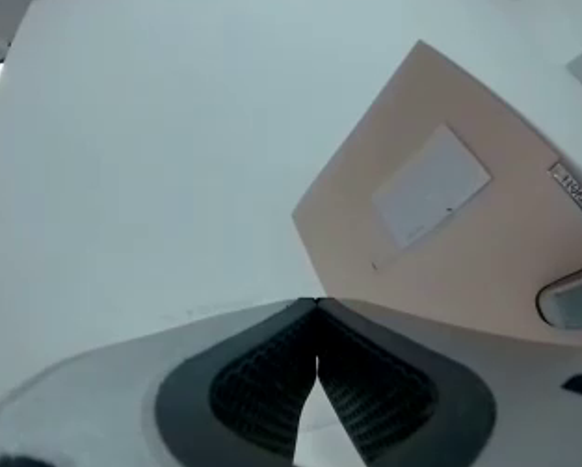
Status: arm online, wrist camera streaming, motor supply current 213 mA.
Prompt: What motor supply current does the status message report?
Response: The motor supply current is reported as 213 mA.

Prompt: depth of pixel (460, 51)
Response: It's roughly 74.3cm from the lens.

Prompt: How much distance lies between pixel (460, 51) and the point at (501, 201), point to point?
Response: Around 96.3cm, point to point.

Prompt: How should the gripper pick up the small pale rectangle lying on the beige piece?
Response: Grip it gently by its opposite edges so that it doesn't bend or slip.

Prompt: Depth-wise, how much farther is pixel (534, 17) than the point at (501, 201)?
Response: Looks like 69.2cm.

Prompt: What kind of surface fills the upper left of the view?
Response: A smooth, plain white surface

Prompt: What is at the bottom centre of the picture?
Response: Two dark gripper fingers

